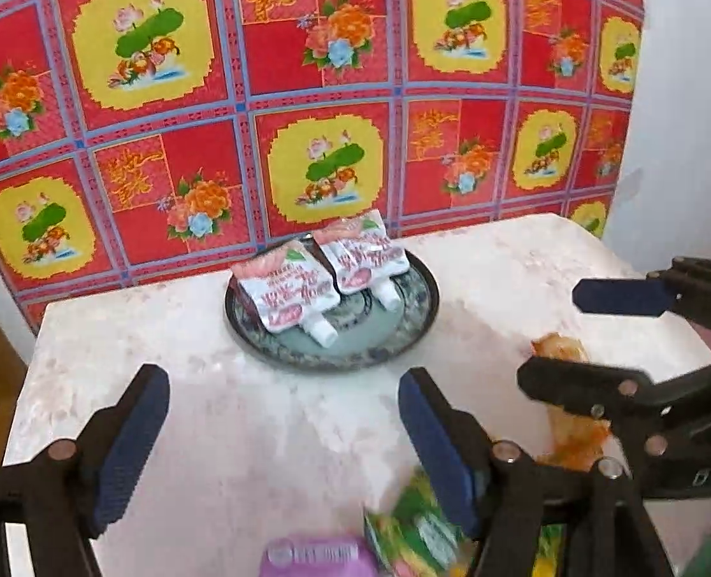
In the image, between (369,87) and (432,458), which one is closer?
(432,458)

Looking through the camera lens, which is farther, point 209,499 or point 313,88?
point 313,88

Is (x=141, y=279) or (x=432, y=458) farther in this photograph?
(x=141, y=279)

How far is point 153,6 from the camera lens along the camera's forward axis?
211 millimetres

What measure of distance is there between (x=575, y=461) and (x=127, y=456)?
0.235 m

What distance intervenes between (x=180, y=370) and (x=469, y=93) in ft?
1.233

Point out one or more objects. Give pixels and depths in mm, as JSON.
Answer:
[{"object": "green packet", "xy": [416, 541], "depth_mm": 153}, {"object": "dark patterned plate", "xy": [330, 360], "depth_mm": 273}, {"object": "purple box", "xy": [317, 576], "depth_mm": 151}, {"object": "red floral cloth", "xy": [298, 57], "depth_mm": 283}]

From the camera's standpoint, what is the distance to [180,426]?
230 mm

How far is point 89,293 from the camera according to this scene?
1.126 ft

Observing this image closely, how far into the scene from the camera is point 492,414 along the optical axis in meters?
0.248

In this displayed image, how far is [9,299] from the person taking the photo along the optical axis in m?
0.306

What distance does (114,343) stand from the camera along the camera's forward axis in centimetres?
28.1

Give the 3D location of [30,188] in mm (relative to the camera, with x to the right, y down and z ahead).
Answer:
(-293, -91, 255)

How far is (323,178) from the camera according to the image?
14.32 inches

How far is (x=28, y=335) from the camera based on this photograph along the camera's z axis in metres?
0.342

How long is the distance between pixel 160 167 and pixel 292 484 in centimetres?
27.7

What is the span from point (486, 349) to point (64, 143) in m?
0.392

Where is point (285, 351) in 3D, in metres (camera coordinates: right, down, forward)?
(-0.049, 0.046, 0.275)
